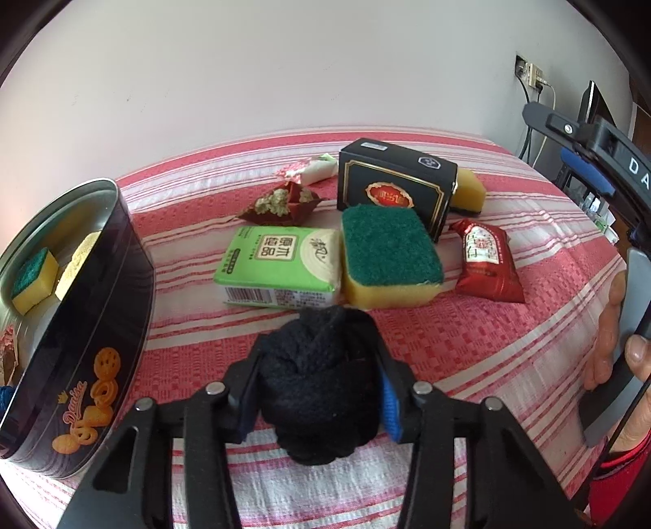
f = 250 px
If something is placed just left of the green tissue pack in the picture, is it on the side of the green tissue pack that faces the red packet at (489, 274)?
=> No.
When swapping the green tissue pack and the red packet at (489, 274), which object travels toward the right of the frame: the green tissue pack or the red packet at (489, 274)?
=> The green tissue pack.
